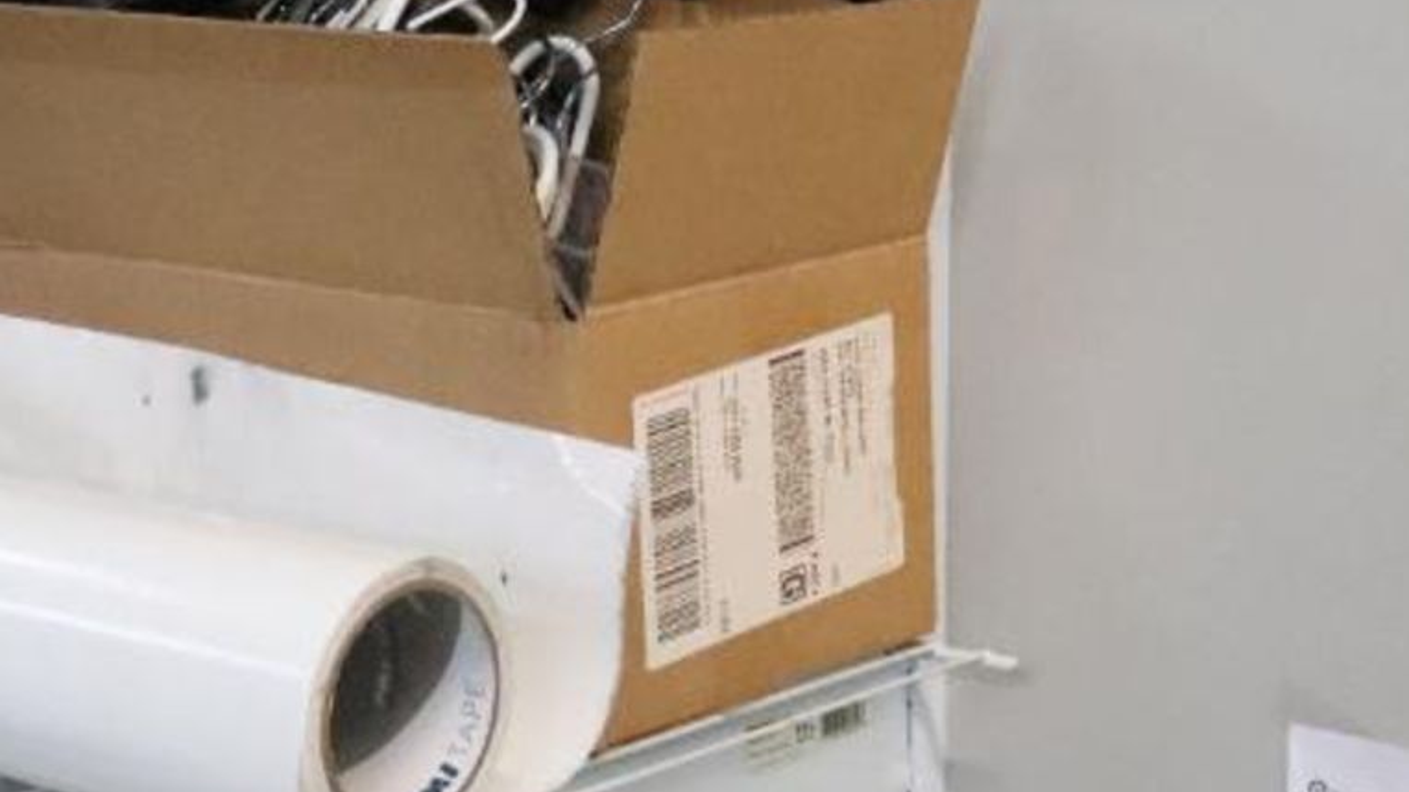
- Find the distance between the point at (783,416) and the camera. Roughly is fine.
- ~1.7m
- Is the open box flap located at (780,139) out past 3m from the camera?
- no
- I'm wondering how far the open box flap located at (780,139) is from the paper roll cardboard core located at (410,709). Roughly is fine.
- ~0.2m
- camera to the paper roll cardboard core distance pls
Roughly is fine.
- ~1.6m
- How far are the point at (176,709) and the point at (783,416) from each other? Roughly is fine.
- ~0.3m
